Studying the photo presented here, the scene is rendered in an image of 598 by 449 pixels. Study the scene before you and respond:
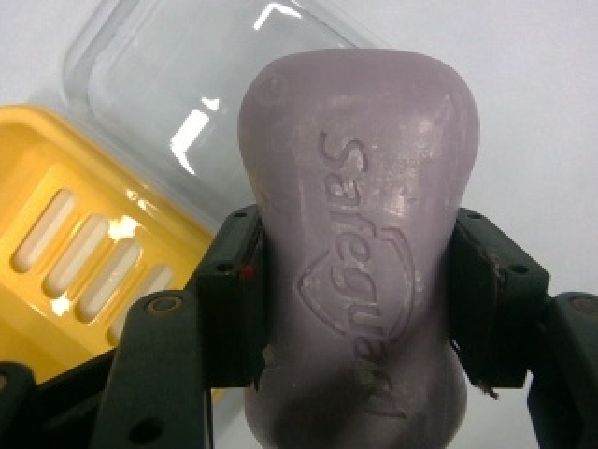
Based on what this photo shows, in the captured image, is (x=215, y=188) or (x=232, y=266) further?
(x=215, y=188)

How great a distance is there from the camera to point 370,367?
0.228 ft

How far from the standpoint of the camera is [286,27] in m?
0.174

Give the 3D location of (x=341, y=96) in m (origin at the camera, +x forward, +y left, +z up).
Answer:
(0.065, -0.007, 0.021)

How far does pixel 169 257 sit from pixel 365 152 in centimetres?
12.7

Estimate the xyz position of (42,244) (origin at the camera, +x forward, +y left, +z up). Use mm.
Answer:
(175, 109, -8)

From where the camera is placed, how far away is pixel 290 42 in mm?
174

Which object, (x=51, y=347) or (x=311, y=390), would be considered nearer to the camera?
(x=311, y=390)

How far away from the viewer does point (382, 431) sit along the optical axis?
0.232 ft

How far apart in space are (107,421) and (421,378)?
50 millimetres

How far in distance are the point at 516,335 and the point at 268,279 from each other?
0.150 ft

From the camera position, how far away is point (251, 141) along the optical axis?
7.0 cm

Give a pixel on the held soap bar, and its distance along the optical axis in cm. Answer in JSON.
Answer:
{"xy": [359, 244], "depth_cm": 6.7}

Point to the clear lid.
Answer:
(191, 85)

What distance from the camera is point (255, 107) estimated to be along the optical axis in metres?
0.070

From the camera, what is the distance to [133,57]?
17.9cm

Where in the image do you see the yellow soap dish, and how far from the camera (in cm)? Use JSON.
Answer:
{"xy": [23, 253], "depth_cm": 17.6}

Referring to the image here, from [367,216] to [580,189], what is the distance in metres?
0.149

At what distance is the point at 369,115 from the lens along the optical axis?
0.209ft

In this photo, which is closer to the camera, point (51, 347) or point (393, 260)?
point (393, 260)
